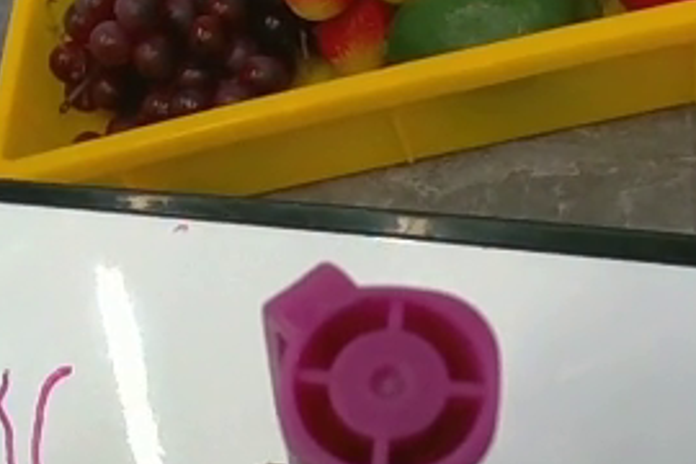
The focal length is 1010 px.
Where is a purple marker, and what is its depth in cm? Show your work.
Location: (382, 372)
Edges: (279, 417), (499, 389)
Apparent span = √((499 − 279)² + (417 − 389)²) = 222 px
Real span ≈ 1.4 cm
Depth = focal length × real span ÷ apparent span = 1010 × 1.4 ÷ 222 = 6.4 cm
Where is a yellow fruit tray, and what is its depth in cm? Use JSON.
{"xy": [612, 65], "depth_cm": 40.1}
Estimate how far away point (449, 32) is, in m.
0.417
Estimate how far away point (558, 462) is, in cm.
19.2
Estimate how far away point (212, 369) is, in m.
0.221
